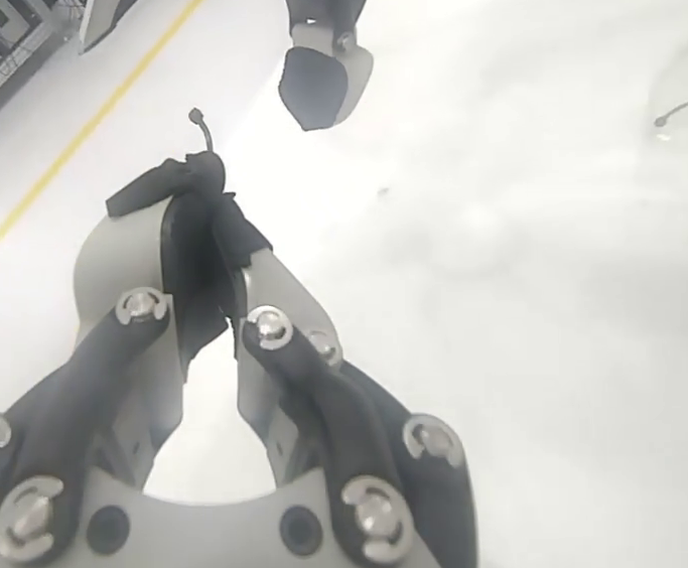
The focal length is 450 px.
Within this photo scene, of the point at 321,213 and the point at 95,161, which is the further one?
the point at 95,161

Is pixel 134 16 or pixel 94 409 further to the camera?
pixel 134 16

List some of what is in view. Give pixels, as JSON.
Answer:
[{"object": "zip tie", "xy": [201, 132]}]

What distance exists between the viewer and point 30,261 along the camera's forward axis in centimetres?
151.4

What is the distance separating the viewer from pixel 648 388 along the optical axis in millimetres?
264

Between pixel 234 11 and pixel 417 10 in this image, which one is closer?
pixel 417 10

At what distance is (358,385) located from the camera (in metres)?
0.087

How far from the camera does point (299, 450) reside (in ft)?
0.271

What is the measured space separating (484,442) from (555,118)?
8.79 inches

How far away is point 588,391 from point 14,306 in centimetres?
174.3

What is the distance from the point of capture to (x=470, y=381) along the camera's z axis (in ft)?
0.925

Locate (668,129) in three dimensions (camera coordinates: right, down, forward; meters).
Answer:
(0.183, -0.097, 0.325)

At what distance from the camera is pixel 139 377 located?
78 millimetres

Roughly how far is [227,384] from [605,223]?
247mm

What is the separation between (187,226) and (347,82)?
0.129 m

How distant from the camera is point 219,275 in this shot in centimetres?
11.4

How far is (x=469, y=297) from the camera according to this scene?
0.998 ft

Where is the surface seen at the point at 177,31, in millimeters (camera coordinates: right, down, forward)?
(-844, -1314, 2041)
